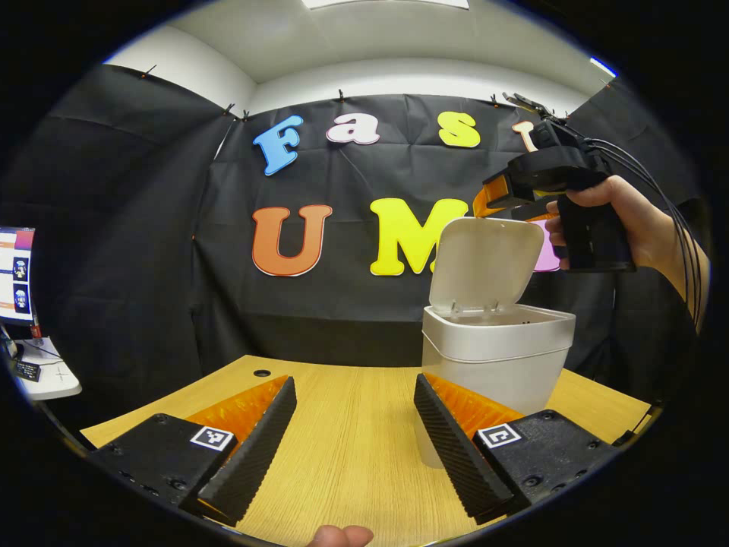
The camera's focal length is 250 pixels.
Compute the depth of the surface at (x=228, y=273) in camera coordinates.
Approximately 79.4 cm.

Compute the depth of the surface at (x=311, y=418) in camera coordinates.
Approximately 40.6 cm.

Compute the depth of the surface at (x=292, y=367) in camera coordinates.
Approximately 67.4 cm.

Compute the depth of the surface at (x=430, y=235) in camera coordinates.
Approximately 80.5 cm.

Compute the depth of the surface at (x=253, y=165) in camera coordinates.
Approximately 90.0 cm.

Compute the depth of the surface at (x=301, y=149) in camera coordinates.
Approximately 89.6 cm.

